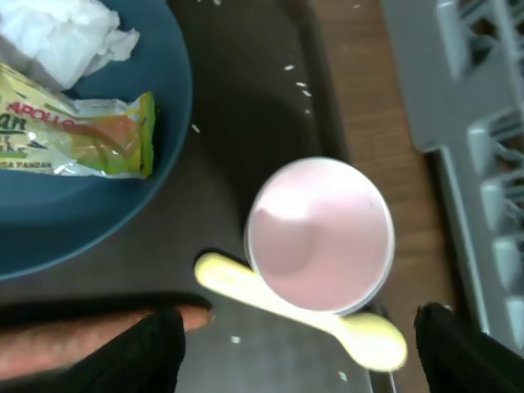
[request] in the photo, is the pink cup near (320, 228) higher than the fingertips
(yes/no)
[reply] Yes.
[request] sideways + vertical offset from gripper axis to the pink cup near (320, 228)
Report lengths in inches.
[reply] Move 0.6 inches to the right and 1.5 inches down.
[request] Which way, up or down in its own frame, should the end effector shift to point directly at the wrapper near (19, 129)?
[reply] For pointing at the wrapper near (19, 129), the required vertical shift in the gripper frame is up.
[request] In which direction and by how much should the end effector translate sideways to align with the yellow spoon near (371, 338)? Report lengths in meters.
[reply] My estimate is 0.051 meters to the right.
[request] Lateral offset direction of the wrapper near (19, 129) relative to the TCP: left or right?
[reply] My answer: left.
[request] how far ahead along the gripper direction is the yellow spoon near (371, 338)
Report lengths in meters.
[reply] Something like 0.103 meters.
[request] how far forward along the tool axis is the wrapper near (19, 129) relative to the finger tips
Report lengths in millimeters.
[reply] About 112 millimeters along the axis.
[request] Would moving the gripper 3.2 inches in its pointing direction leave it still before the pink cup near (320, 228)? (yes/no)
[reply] Yes
